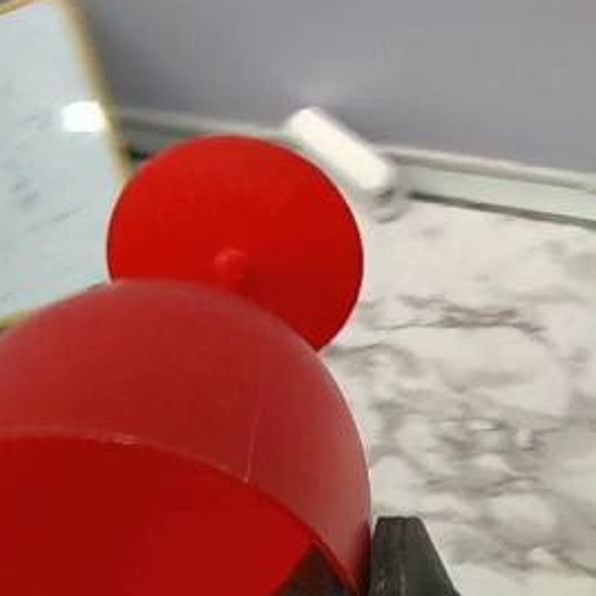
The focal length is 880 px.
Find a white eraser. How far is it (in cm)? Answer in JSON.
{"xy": [356, 166], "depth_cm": 59.5}
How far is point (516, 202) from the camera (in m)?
0.590
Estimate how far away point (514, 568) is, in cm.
51.7
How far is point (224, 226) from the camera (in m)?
0.169
